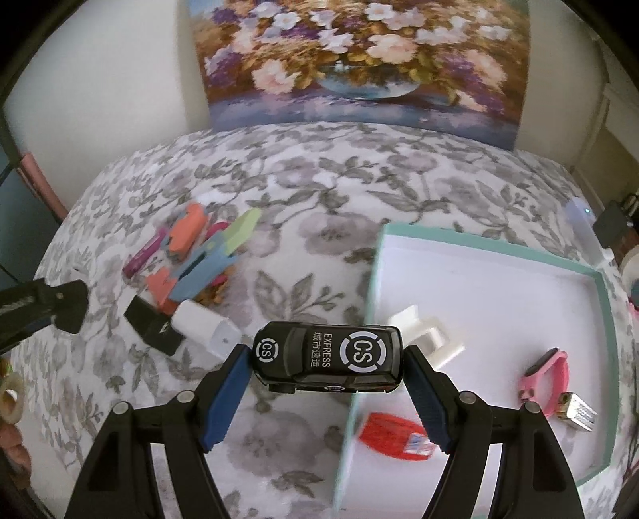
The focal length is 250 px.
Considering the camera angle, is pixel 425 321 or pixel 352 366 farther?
pixel 425 321

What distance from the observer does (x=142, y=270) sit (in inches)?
9.49

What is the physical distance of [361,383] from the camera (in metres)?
0.096

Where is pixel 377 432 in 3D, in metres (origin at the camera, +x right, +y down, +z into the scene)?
(0.033, 0.094, 0.130)

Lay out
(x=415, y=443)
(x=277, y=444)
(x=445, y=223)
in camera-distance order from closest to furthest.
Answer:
(x=415, y=443) < (x=277, y=444) < (x=445, y=223)

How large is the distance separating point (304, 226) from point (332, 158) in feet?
0.421

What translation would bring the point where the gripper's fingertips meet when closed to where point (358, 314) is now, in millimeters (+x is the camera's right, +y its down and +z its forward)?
(26, -10, 65)

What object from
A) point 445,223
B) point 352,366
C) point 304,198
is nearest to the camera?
point 352,366

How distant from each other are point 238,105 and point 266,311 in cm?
40.9

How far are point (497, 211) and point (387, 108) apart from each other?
0.814 feet

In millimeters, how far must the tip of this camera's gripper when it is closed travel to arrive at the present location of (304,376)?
34

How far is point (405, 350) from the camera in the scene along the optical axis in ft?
0.332

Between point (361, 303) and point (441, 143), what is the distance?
0.305 m

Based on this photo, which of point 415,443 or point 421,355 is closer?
point 421,355

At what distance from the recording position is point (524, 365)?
0.490 ft

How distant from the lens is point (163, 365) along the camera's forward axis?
18.3 cm

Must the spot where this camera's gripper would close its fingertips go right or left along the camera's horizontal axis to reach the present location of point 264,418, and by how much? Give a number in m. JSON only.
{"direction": "left", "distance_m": 0.045}

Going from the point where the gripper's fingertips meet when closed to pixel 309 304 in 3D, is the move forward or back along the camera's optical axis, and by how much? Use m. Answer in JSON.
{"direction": "forward", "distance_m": 0.073}

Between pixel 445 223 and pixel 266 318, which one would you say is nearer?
pixel 266 318

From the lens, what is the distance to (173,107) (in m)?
0.407

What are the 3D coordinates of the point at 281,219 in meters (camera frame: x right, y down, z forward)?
(-0.045, -0.066, 0.252)

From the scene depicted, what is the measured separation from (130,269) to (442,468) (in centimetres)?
37.5

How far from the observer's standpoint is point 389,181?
0.880 ft

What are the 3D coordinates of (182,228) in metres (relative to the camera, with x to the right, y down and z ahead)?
(-0.159, -0.060, 0.239)

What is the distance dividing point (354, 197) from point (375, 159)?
86mm

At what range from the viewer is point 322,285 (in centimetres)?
20.9

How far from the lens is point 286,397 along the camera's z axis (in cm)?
16.6
